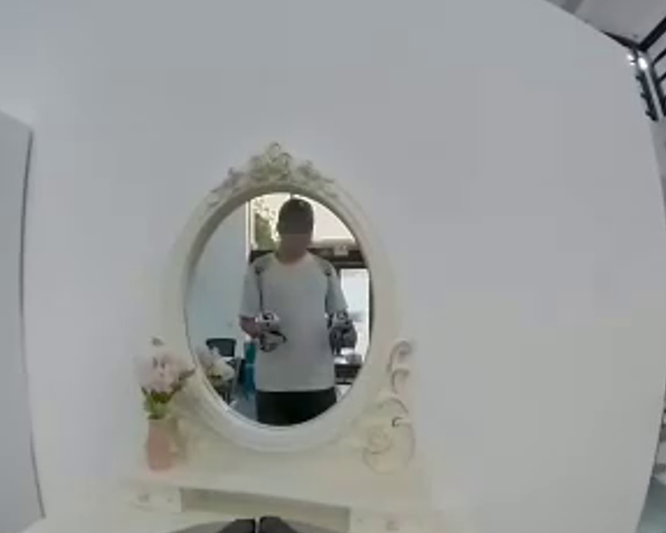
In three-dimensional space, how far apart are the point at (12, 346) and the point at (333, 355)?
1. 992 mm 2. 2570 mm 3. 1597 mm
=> 1
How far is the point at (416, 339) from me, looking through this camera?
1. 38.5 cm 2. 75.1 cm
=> 2
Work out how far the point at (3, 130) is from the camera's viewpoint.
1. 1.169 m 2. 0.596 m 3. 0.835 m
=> 3
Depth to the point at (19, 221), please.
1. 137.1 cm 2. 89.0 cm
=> 2
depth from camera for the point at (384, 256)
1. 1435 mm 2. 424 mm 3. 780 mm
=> 3
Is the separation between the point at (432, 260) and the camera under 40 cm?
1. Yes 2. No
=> 2
